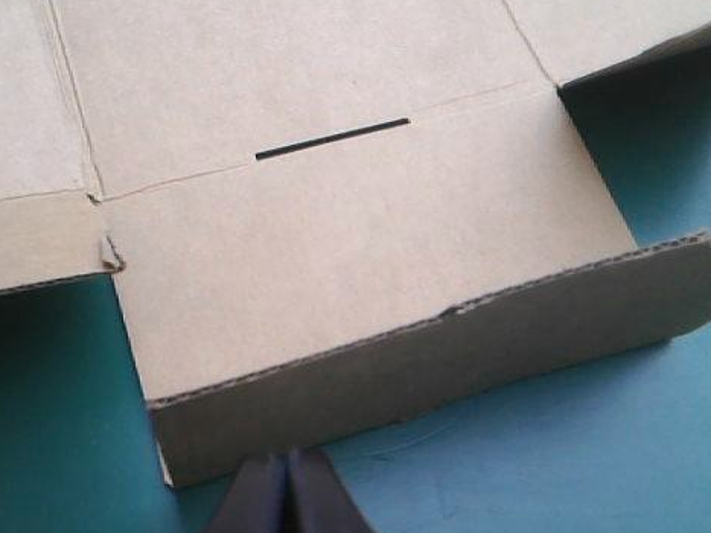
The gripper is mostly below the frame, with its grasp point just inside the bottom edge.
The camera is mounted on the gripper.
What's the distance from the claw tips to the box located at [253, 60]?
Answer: 21.5 cm, roughly.
